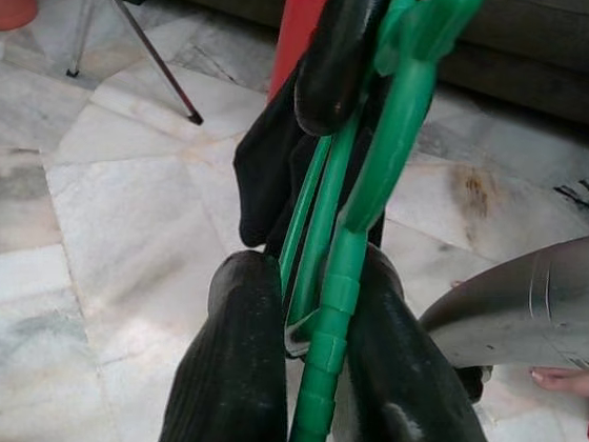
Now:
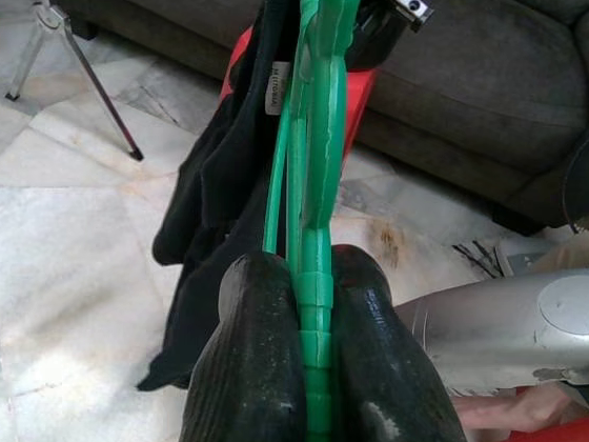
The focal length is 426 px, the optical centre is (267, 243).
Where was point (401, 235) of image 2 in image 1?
[490, 180]
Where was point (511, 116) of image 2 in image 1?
out of view
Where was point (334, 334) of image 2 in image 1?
on the gripper
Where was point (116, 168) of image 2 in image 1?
[177, 135]
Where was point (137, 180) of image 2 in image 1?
[198, 145]
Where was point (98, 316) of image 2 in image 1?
[172, 285]
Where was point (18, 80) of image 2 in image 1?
[76, 55]
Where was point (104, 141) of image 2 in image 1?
[163, 108]
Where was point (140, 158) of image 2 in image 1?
[200, 121]
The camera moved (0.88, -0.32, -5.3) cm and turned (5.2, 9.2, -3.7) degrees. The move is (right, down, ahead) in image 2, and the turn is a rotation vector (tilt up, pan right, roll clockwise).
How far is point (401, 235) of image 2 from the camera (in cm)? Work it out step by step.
In image 1: (490, 180)
Lens distortion: small
Corrected for the turn = (490, 180) rotated by (-5.2, -9.2, 3.7) degrees = (410, 233)
Parallax in x = 410 - 401 = 9 px, too small to triangulate
Estimated depth ≈ 122.0 cm
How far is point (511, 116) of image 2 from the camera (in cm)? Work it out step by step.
In image 1: out of view, so can't triangulate
Estimated depth ≈ 105.7 cm
